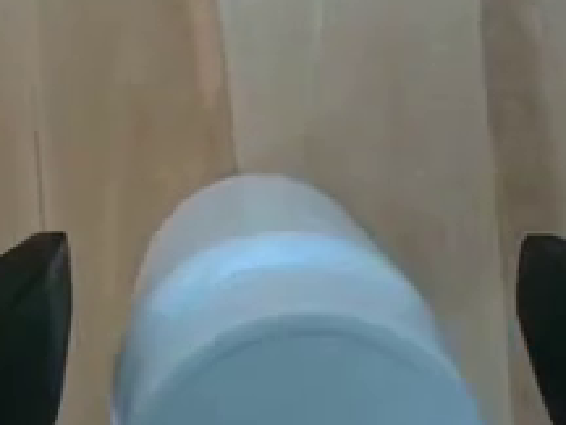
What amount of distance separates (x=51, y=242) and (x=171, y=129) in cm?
6.2

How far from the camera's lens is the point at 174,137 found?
161 mm

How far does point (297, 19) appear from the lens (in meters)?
0.160

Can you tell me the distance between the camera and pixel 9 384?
8.2 cm

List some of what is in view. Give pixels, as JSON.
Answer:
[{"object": "white pill bottle", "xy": [284, 384]}]

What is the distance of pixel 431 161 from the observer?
16.6 centimetres

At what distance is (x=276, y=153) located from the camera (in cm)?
16.3

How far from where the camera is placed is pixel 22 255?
0.098m

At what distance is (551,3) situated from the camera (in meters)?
0.164

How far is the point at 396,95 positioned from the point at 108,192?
5.8cm

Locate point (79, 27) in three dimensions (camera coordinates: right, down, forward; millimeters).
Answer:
(-39, -35, 156)

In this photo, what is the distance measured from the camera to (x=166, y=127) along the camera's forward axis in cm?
16.1

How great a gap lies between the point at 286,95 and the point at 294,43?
10 mm

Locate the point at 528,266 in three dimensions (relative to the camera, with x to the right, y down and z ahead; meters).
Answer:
(0.030, 0.006, 0.109)

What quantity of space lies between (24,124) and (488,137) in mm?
89
